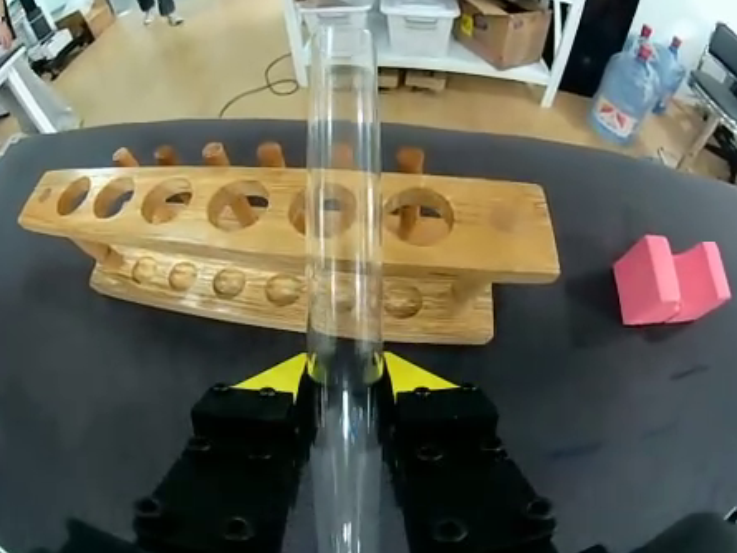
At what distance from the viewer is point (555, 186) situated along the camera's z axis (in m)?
0.21

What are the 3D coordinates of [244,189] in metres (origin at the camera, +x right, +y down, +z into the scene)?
(-0.044, -0.030, 0.116)

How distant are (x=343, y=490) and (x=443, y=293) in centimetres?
10.3

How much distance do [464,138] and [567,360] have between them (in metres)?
0.17

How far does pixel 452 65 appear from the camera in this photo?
3.995 ft

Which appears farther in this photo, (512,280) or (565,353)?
(565,353)

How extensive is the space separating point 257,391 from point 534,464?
0.474ft

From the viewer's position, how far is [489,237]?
10.0 centimetres

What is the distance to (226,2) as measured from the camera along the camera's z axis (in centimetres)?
200.9

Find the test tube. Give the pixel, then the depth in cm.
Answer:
[342,176], 9.1 cm

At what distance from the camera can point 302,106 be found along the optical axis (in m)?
1.37

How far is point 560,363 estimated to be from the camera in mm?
166

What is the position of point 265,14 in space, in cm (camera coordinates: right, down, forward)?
(-70.6, -178.8, 183.5)

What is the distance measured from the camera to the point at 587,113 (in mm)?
1315

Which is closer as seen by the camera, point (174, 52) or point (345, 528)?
point (345, 528)

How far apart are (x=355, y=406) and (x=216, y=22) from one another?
9.046 ft

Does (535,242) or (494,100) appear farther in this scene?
(494,100)

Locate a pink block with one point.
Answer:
(671, 278)

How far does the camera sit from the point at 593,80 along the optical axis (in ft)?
4.12
